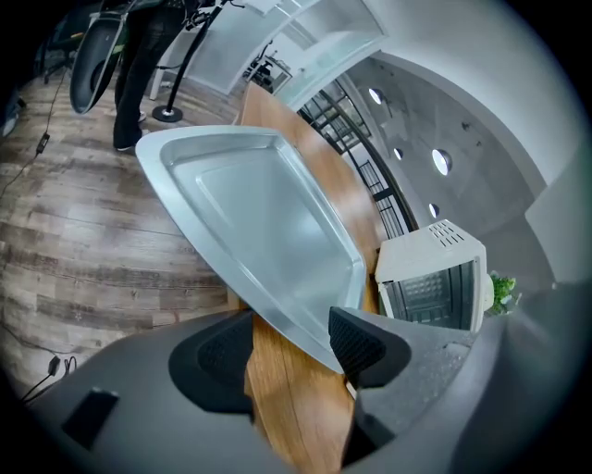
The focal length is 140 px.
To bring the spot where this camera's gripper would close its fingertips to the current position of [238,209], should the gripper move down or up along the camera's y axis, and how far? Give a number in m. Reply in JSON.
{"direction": "up", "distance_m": 0.082}

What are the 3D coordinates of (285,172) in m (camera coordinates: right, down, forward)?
(-0.015, -0.105, 0.213)

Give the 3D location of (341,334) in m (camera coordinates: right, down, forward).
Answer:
(0.029, 0.060, 0.073)

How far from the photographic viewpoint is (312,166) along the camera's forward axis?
303mm

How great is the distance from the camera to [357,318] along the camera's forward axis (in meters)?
0.069

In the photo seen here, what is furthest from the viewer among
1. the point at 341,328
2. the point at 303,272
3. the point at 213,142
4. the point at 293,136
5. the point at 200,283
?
the point at 200,283

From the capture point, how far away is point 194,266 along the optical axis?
2.239 ft

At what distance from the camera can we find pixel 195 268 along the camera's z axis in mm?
683

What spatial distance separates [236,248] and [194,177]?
85 millimetres

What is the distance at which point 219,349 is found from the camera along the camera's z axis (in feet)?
0.167

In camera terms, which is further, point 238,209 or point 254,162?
point 254,162

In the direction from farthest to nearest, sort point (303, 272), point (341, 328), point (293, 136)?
point (293, 136)
point (303, 272)
point (341, 328)

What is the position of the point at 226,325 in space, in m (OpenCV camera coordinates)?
(-0.036, 0.046, 0.062)

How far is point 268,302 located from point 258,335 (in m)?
0.041

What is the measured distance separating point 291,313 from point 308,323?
0.027 m

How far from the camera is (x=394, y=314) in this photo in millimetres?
308

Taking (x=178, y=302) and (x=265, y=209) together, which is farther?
(x=178, y=302)

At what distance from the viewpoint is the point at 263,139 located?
0.602 feet

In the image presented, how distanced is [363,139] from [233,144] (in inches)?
58.33

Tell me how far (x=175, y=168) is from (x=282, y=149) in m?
0.180

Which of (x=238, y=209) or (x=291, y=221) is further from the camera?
(x=291, y=221)

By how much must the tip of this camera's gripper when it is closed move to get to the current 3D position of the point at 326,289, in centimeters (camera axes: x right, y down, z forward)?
(3.9, 2.1, 8.1)

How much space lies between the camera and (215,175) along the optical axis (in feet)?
0.438

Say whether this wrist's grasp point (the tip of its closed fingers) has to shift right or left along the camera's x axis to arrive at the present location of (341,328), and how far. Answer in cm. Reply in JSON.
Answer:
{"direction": "right", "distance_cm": 2.1}

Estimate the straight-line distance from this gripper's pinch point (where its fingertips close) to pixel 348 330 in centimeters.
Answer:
4.8

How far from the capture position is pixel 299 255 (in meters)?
0.174

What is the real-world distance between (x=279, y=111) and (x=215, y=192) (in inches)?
13.62
